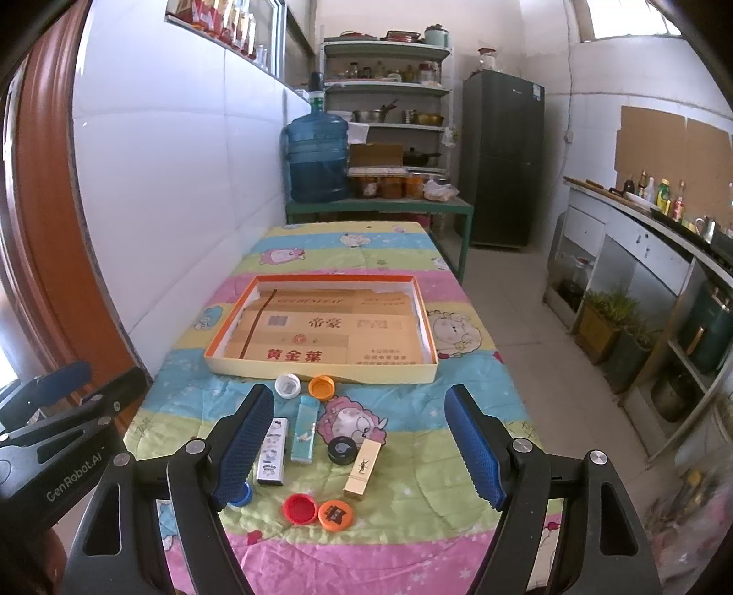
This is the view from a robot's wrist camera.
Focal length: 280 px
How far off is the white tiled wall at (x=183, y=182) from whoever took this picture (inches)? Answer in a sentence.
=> The white tiled wall at (x=183, y=182) lies at roughly 15.6 inches from the camera.
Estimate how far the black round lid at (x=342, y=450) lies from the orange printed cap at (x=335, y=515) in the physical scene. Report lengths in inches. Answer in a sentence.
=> As the crow flies, the orange printed cap at (x=335, y=515) to the black round lid at (x=342, y=450) is 2.7 inches.
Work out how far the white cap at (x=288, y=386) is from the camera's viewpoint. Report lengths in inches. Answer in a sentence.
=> Along the camera's viewing axis, the white cap at (x=288, y=386) is 13.1 inches out.
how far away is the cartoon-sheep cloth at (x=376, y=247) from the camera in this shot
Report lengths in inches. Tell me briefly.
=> The depth of the cartoon-sheep cloth at (x=376, y=247) is 27.9 inches.
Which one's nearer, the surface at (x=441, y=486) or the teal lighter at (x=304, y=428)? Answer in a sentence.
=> Comparing the surface at (x=441, y=486) with the teal lighter at (x=304, y=428), the nearer to the camera is the surface at (x=441, y=486).
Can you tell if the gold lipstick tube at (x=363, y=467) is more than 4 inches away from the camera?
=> Yes.
